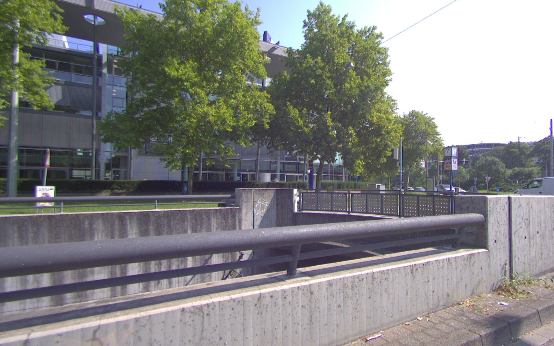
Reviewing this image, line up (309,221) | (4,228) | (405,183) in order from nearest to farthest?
(4,228) < (309,221) < (405,183)

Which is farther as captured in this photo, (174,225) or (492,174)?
(492,174)

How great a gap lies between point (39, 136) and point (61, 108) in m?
3.85

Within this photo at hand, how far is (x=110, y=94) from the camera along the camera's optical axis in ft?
126

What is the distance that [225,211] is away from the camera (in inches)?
399

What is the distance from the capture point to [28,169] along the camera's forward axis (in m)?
43.4

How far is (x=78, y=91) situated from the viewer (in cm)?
3798

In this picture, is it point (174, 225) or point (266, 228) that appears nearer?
point (174, 225)

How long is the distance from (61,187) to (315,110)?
22126 mm

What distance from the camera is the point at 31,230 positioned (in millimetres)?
7747

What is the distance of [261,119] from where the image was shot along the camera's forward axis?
73.7ft

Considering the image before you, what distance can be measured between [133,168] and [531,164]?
8850cm

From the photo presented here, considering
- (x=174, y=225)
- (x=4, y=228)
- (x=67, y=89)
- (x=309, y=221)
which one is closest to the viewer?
(x=4, y=228)

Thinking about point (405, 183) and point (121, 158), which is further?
point (405, 183)

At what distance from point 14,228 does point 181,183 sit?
18354 mm

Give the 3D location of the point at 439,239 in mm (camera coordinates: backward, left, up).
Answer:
(-7087, -3801, -1490)

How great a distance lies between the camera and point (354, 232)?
9722 millimetres

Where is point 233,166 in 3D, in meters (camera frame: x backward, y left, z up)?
(-49.63, 6.97, 0.98)

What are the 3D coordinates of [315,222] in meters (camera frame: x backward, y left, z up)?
(-10.57, -1.33, -1.64)

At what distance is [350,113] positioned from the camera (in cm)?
2528

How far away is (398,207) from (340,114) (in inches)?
715

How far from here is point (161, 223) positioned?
9.21 meters

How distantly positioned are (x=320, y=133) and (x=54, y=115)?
105 ft
